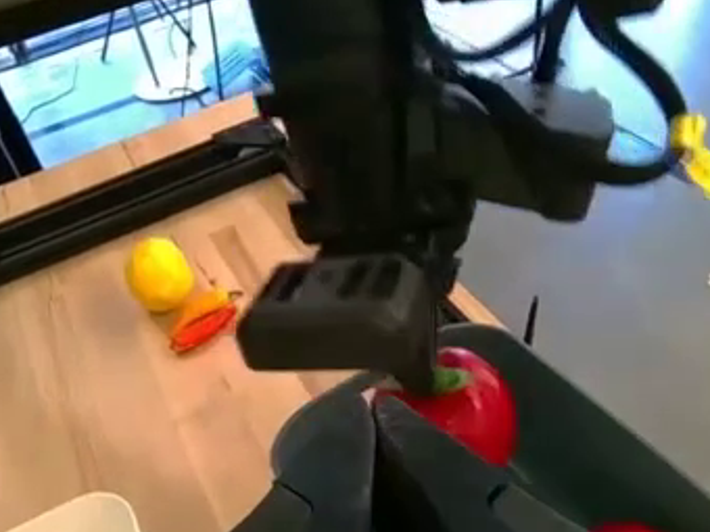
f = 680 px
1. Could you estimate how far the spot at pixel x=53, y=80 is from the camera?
around 314.7 cm
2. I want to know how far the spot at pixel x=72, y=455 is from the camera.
around 43.4 cm
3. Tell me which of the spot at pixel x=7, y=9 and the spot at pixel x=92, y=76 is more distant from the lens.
the spot at pixel x=92, y=76
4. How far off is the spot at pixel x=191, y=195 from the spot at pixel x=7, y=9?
around 37.1 cm
